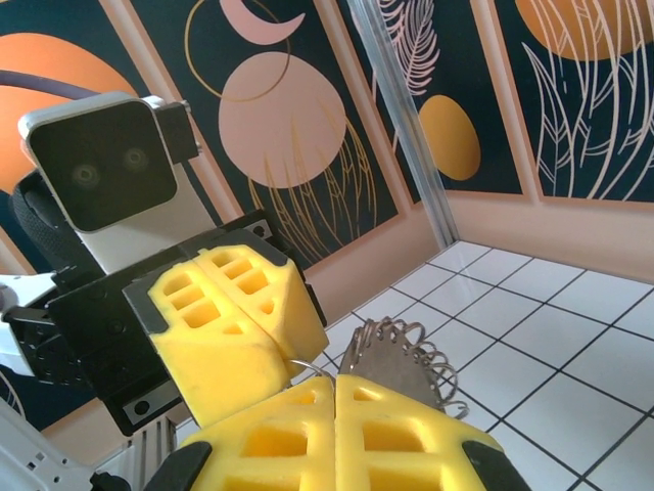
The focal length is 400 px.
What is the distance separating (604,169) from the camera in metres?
0.56

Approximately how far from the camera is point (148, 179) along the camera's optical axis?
0.504 ft

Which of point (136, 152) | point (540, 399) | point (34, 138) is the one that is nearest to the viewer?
point (34, 138)

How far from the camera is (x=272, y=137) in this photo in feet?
2.56

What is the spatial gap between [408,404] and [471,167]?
788 mm

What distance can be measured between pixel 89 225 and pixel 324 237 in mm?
714

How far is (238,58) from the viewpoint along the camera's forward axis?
0.73m

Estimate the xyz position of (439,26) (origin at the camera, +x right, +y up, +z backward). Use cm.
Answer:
(19.2, 37.8, -67.7)

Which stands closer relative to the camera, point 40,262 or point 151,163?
point 151,163

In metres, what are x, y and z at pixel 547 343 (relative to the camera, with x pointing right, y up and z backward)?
(0.300, -0.127, -0.545)

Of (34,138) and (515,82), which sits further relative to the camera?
(515,82)

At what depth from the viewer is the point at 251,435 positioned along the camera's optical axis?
69 millimetres

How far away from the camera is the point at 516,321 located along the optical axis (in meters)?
0.61

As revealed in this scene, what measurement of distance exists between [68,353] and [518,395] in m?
0.48

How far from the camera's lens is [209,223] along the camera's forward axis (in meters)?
0.18

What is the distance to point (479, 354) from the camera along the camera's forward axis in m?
0.58

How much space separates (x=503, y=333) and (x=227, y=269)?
1.827 ft

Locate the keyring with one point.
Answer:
(415,348)
